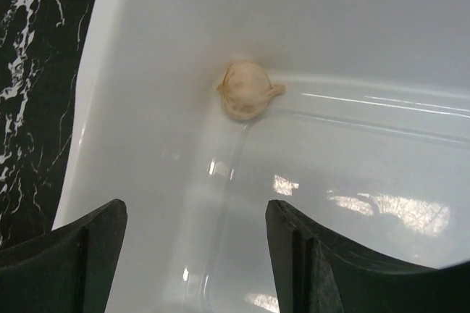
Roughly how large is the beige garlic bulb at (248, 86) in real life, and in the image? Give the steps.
Actual size: about 4.4 cm
Edges: (225, 110), (264, 71)
Size in pixels = sqrt((264 - 225)^2 + (110 - 71)^2) = 55 px
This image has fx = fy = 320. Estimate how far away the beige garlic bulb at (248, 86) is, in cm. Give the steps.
Distance = focal length * actual size / size in pixels = 320 * 4.4 / 55 = 25.6 cm
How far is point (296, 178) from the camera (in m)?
0.26
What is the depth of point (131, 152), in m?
0.19
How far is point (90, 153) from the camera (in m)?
0.16
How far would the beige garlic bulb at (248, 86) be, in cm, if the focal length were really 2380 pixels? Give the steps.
Distance = focal length * actual size / size in pixels = 2380 * 4.4 / 55 = 190.4 cm
